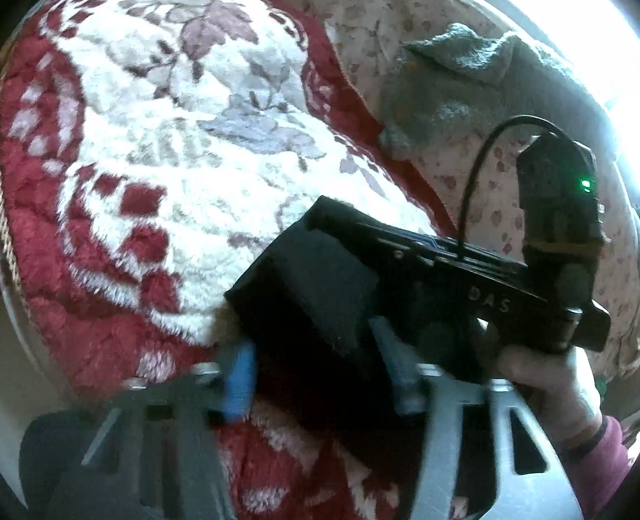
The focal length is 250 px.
1. What distance is the grey towel at (474, 89) from the camera at? Tell me briefly.
The grey towel at (474, 89) sits 31.9 centimeters from the camera.
2. What distance is the spot at pixel (202, 142) from the camera at? Tell me briefly.
The spot at pixel (202, 142) sits 16.8 centimeters from the camera.
3. What distance is the spot at pixel (404, 176) from the camera at? Tell me briefly.
The spot at pixel (404, 176) sits 37.8 centimeters from the camera.
4. What distance is the spot at pixel (173, 374) from the camera at? Tell me briefly.
The spot at pixel (173, 374) sits 8.6 centimeters from the camera.
5. What distance is the spot at pixel (162, 134) from the camera at? Tell me briefly.
The spot at pixel (162, 134) sits 15.3 centimeters from the camera.
6. What distance is the spot at pixel (249, 312) from the camera at? Tell me briefly.
The spot at pixel (249, 312) sits 11.0 centimeters from the camera.
7. Depth estimate for the spot at pixel (416, 69), please. Answer in a sentence.
As far as I can tell, the spot at pixel (416, 69) is 34.4 centimeters from the camera.
8. Tell me how far into the scene the spot at pixel (465, 169) sits, measured from the camera. Answer in a sentence.
Looking through the camera, the spot at pixel (465, 169) is about 38.7 centimeters away.
